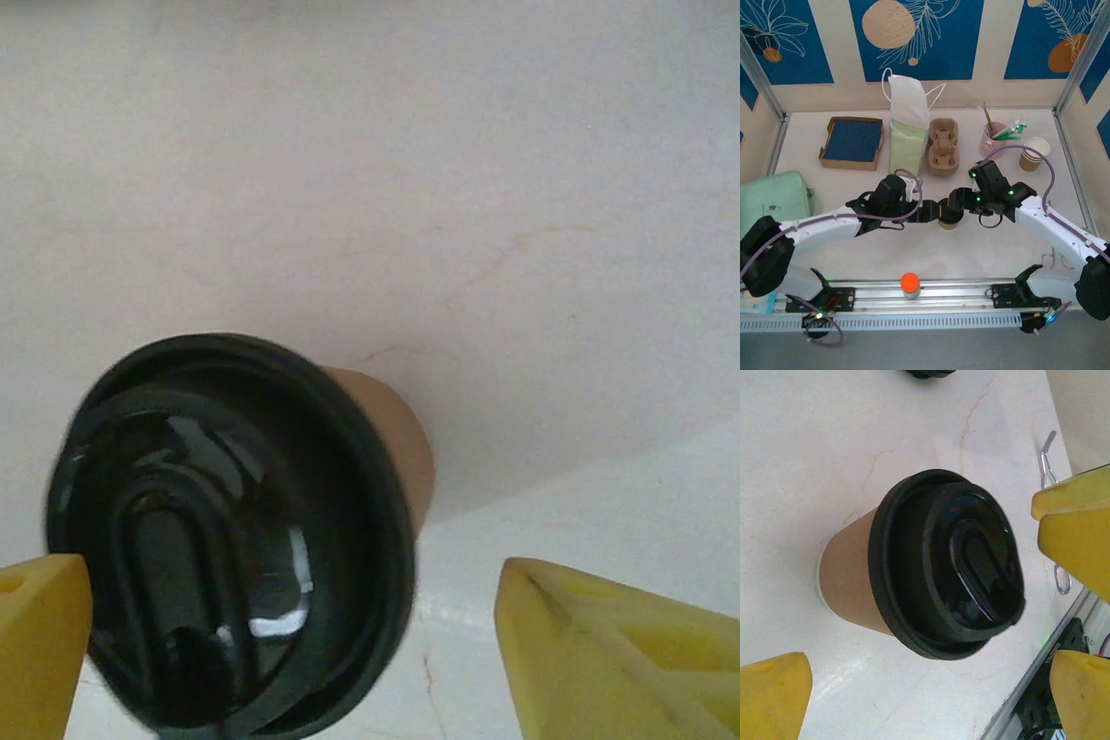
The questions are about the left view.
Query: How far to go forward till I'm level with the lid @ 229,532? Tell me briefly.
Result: Roughly 0.7 in ahead of the tips.
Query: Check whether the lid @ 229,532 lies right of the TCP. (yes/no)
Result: no
